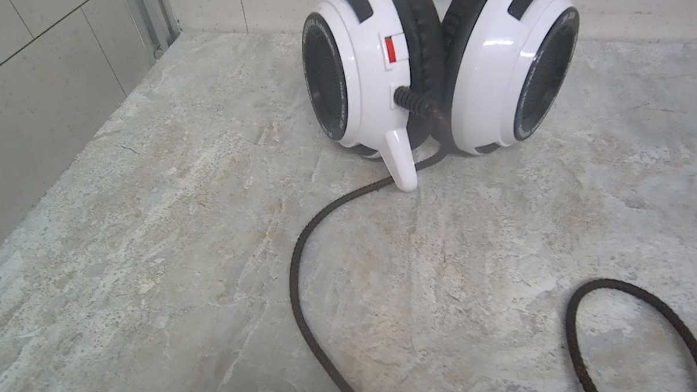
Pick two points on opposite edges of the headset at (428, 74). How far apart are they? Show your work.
Actual span ≈ 15.1 cm
Opposite edges: (305, 81), (567, 67)
Span in pixels = sqrt((567 - 305)^2 + (81 - 67)^2) = 262 px
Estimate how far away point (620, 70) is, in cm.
31.3
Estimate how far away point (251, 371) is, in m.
0.181
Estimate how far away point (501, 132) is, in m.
0.219
